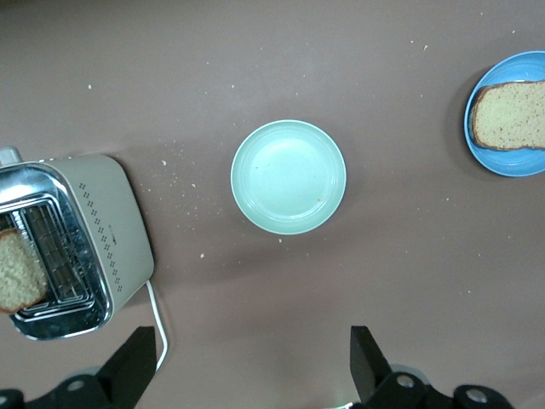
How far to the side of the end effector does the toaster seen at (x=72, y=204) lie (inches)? 10.0 inches to the left
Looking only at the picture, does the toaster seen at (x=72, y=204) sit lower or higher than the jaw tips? higher
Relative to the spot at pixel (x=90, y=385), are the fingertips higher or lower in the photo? higher
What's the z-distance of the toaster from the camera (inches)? 16.8 inches
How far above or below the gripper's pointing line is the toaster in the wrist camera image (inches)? 1.7 inches up
